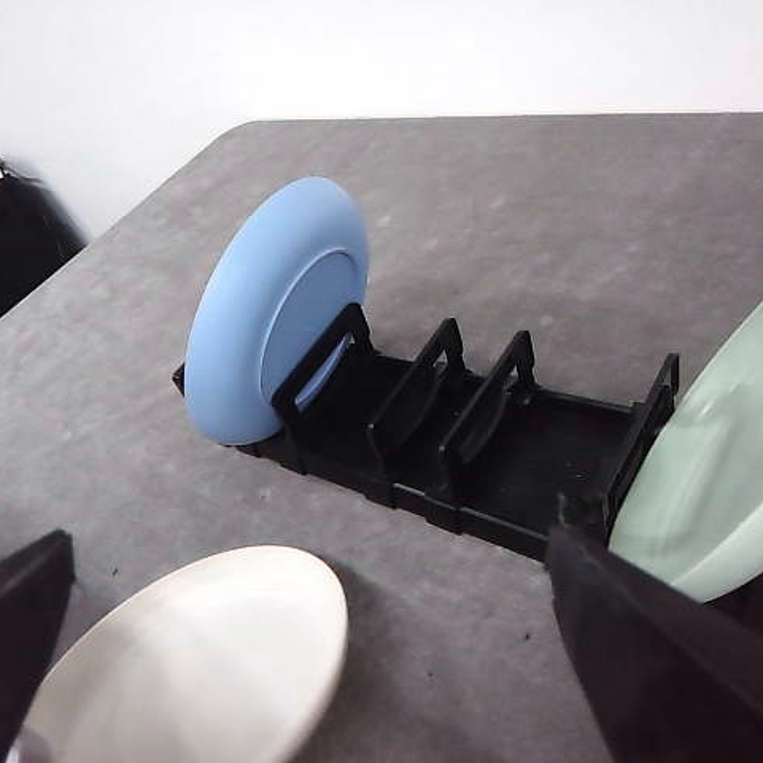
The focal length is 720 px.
- Give an estimate of the overall length of the blue plate near 291,266.
- It measures roughly 185 mm.
- What distance is the blue plate near 291,266 from the camera at?
- The depth is 444 mm.
- If you stretched a string from the white plate near 213,668 straight to the blue plate near 291,266, how long would it be?
- I'd say 253 mm.
